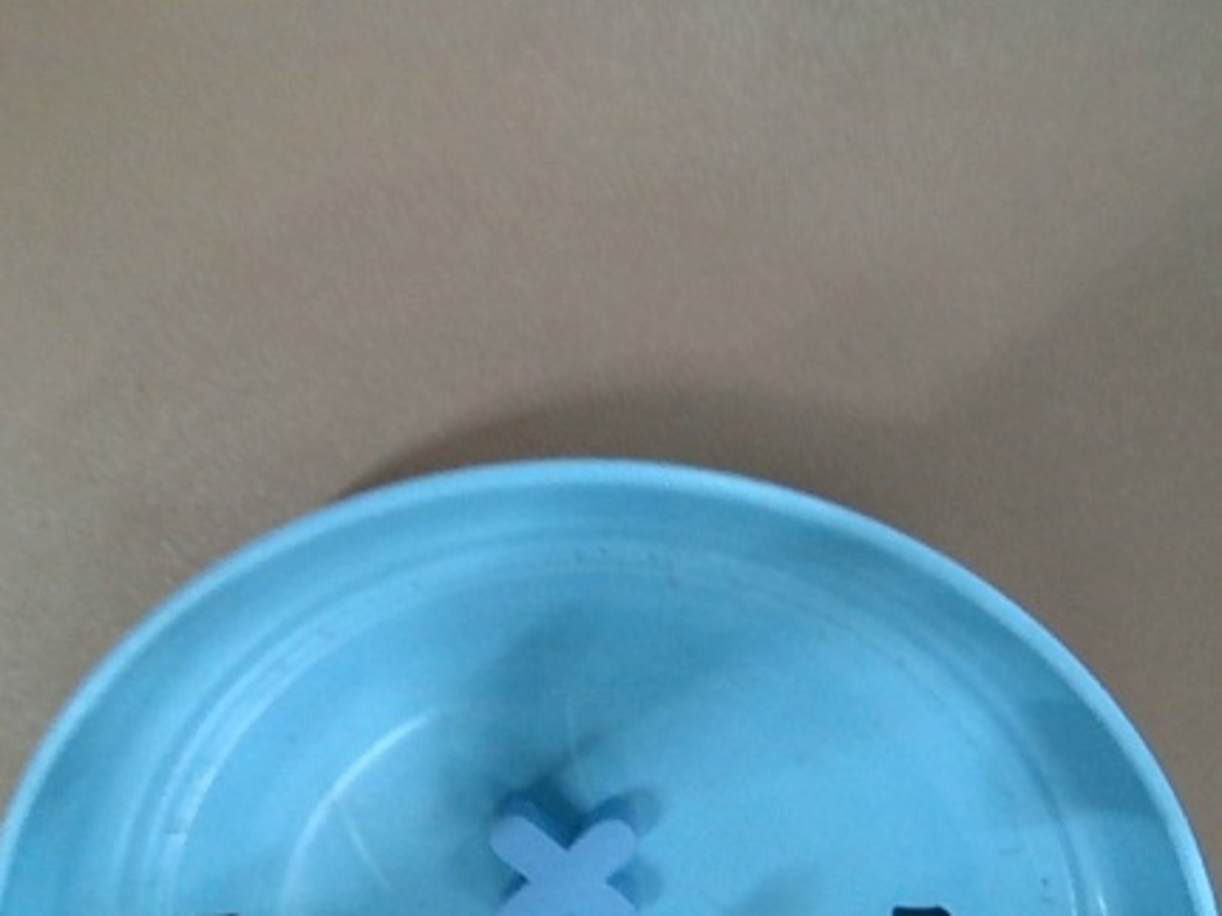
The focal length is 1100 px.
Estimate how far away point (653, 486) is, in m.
0.155
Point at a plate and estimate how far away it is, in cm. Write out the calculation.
Pixel: (863, 670)
Opposite edges: (1, 835), (1192, 835)
Apparent size = 1192 - 1 = 1191 px
Real size ≈ 17.6 cm
Depth = focal length * real size / apparent size = 1100 * 17.6 / 1191 = 16.3 cm
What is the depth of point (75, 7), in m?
0.164
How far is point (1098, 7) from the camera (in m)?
0.160
